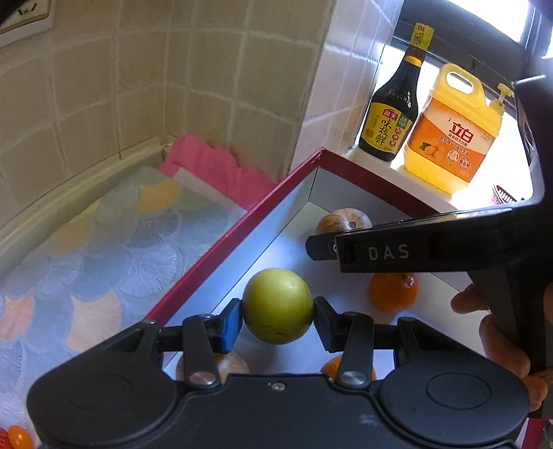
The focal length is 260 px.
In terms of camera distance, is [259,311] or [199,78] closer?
[259,311]

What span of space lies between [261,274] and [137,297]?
109mm

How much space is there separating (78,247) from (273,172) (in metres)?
0.209

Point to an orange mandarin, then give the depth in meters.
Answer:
[391, 292], 0.183 meters

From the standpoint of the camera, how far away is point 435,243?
0.082m

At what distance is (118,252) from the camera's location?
19.5 centimetres

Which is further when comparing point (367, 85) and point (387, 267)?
point (367, 85)

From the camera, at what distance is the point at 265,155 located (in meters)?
0.249

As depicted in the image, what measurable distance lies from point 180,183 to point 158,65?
15.4 centimetres

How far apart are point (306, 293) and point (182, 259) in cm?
11.6

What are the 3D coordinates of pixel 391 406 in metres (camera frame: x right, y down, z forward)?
(0.027, 0.039, 0.048)

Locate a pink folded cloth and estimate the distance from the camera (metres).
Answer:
(213, 165), 0.268 metres

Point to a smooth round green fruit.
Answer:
(278, 305)

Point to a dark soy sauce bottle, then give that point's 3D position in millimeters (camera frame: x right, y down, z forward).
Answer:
(391,114), at (187, -211, 358)

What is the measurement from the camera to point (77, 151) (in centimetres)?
20.2

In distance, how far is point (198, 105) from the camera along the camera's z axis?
0.829 feet

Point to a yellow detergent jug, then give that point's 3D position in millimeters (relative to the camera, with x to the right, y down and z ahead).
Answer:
[453, 138], at (292, -174, 331)

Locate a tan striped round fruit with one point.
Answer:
[342, 219]

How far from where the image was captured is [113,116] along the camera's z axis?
221mm

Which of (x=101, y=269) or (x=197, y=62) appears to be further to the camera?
(x=197, y=62)

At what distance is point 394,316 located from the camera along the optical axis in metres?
0.198

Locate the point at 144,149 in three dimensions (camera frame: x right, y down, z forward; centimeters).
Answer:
(-17.2, -12.0, 28.6)

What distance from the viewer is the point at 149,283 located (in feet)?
0.603
